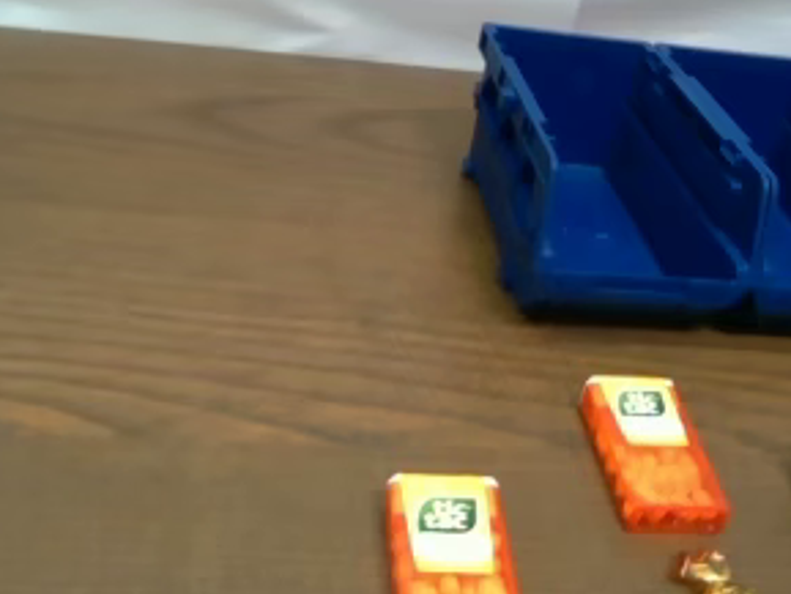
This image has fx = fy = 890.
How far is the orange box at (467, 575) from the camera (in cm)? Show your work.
Actual size ≈ 3.7 cm
Edges: (395, 582), (512, 571)
Size in the image = sqrt((512 - 395)^2 + (582 - 571)^2) = 118 px
Distance = focal length * actual size / size in the image = 890 * 3.7 / 118 = 27.9 cm
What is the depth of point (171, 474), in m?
0.304
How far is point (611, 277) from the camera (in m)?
0.381
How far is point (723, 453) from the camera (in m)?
0.348
